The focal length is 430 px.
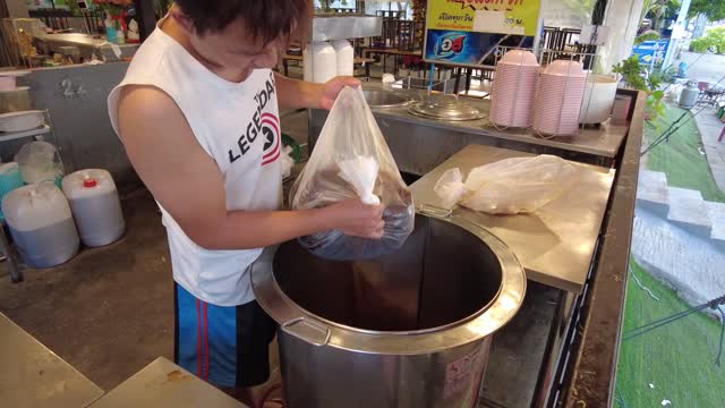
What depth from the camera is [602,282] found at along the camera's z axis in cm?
73

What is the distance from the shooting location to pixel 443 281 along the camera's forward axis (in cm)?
114

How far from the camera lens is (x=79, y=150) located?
329 centimetres

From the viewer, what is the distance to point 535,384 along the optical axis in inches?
58.3

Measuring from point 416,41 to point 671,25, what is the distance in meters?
3.93

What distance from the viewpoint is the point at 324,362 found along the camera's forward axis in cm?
71

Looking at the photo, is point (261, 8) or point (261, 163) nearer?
point (261, 8)

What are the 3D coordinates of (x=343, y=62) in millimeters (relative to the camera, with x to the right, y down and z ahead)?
(-113, -851, 2588)

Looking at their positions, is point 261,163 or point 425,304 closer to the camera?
point 261,163

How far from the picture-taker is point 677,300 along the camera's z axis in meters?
4.23

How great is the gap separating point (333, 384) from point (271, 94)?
2.17ft

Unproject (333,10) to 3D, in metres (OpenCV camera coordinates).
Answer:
(-0.21, -1.43, 3.17)

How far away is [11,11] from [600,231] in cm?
603

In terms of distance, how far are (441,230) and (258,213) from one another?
505 mm

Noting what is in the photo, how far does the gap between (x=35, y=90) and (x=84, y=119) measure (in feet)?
1.28

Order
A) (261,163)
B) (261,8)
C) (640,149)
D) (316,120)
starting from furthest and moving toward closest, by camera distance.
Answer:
(316,120) > (640,149) > (261,163) > (261,8)

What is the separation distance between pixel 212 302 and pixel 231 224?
39 centimetres

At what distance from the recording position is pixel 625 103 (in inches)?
88.5

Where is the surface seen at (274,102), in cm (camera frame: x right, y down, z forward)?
(-21, -25, 104)

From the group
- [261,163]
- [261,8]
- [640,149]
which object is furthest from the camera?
[640,149]

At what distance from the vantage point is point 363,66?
8.59m

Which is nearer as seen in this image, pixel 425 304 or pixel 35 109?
pixel 425 304

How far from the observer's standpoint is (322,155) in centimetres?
99
